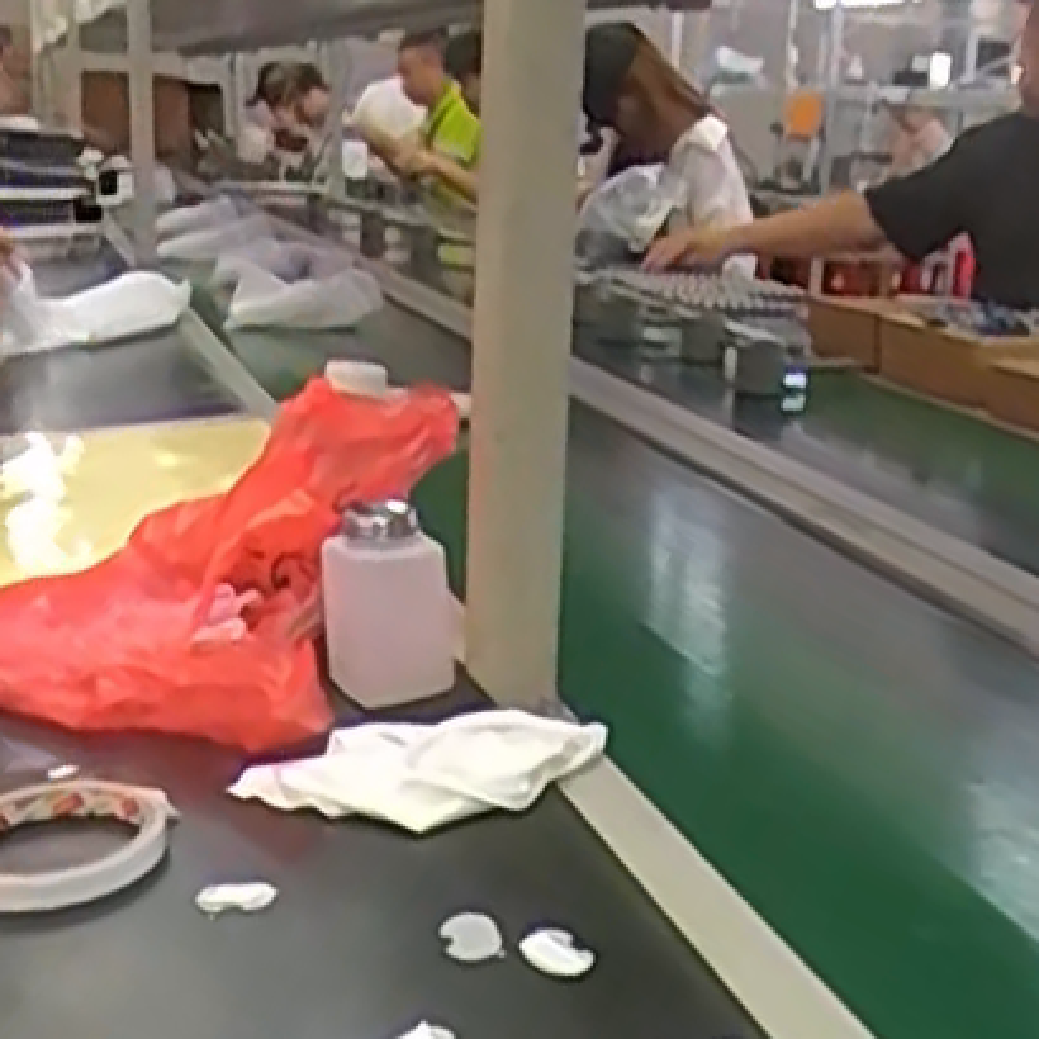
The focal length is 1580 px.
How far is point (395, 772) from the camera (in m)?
0.713
